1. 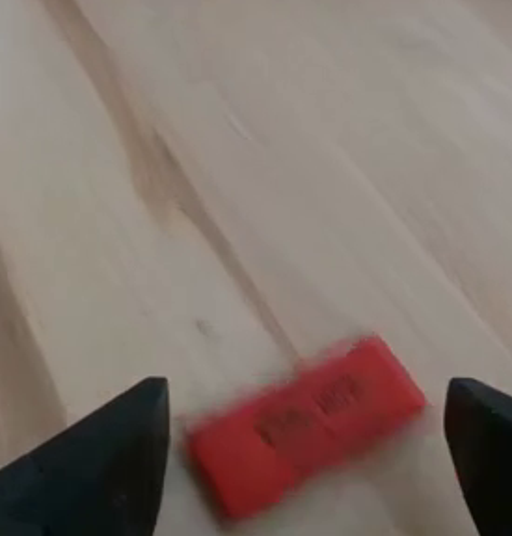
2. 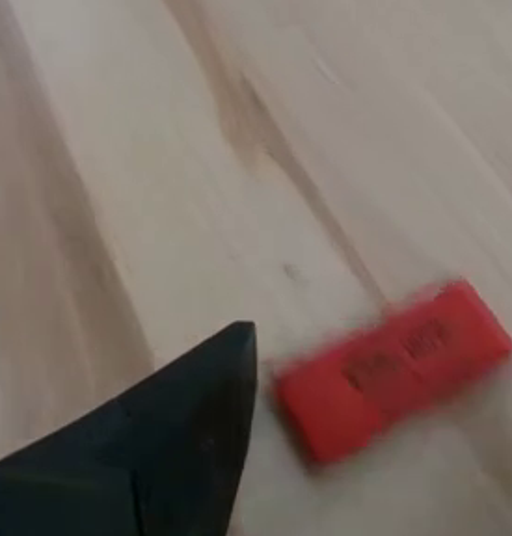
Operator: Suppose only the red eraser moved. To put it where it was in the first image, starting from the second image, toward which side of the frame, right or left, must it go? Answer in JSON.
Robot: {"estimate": "left"}
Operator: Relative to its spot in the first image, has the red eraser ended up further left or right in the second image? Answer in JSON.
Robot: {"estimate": "right"}
